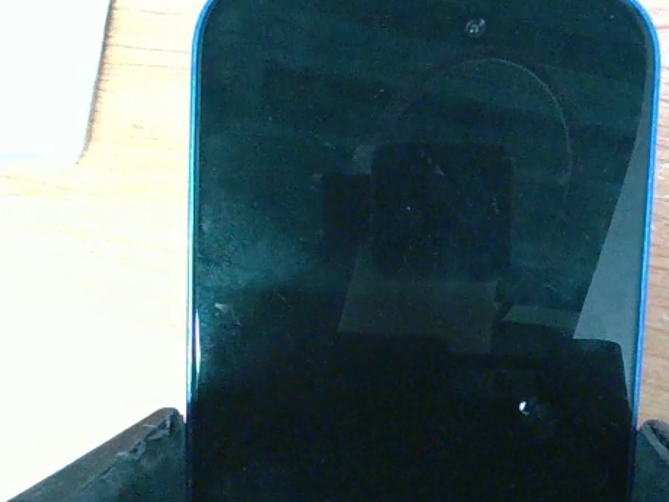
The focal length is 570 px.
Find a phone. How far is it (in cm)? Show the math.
Location: (423, 147)
Endpoints: (192, 283), (644, 291)
Apparent size = √((644 − 192)² + (291 − 283)²) = 452 px
True size ≈ 7.1 cm
Distance from the camera = focal length × true size / apparent size = 570 × 7.1 / 452 = 9.0 cm
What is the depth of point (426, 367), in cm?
8.8
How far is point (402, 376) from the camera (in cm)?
8.8
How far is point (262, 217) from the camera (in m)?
0.09
